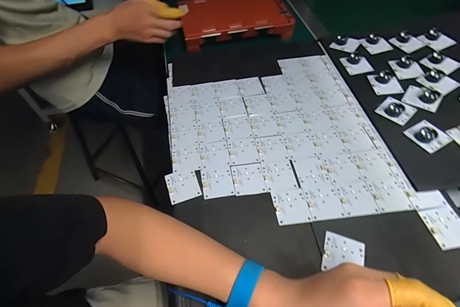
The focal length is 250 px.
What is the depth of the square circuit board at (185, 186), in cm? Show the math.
Edge pixels: (167, 190), (198, 181)
Physical size ~ 4.6 cm
Apparent size = sqrt((198 - 167)**2 + (190 - 181)**2) = 32 px
Depth = focal length * physical size / apparent size = 250 * 4.6 / 32 = 35.9 cm
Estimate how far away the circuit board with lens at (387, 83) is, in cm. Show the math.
Edge pixels: (366, 76), (404, 91)
Physical size ~ 7.2 cm
Apparent size = sqrt((404 - 366)**2 + (91 - 76)**2) = 41 px
Depth = focal length * physical size / apparent size = 250 * 7.2 / 41 = 43.9 cm
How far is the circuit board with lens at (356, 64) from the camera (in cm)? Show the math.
Edge pixels: (339, 58), (374, 70)
Physical size ~ 7.1 cm
Apparent size = sqrt((374 - 339)**2 + (70 - 58)**2) = 37 px
Depth = focal length * physical size / apparent size = 250 * 7.1 / 37 = 48.0 cm
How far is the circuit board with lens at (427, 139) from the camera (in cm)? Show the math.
Edge pixels: (403, 132), (453, 140)
Physical size ~ 7.5 cm
Apparent size = sqrt((453 - 403)**2 + (140 - 132)**2) = 51 px
Depth = focal length * physical size / apparent size = 250 * 7.5 / 51 = 36.8 cm
